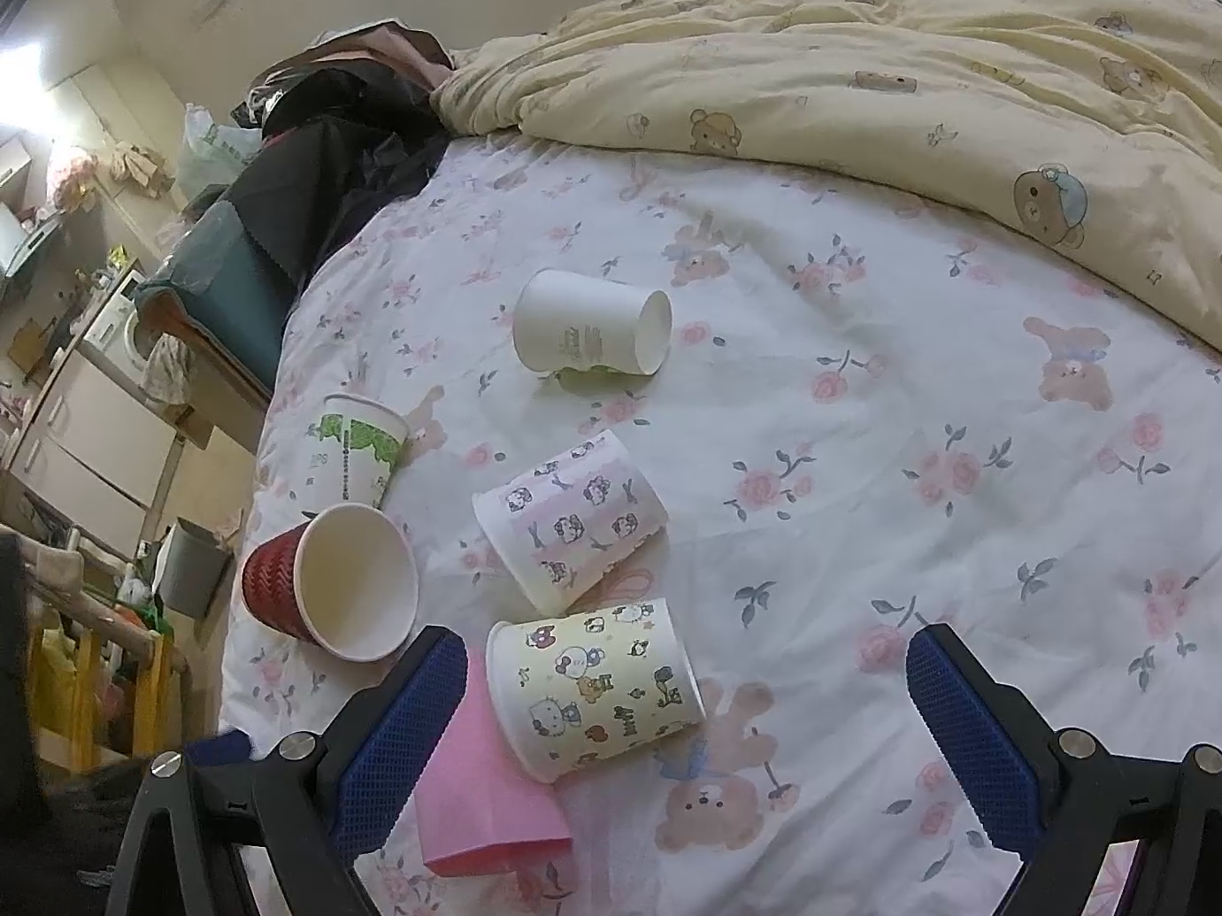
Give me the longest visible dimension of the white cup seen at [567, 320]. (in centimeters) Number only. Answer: 9.7
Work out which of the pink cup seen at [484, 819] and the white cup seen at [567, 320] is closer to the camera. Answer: pink cup
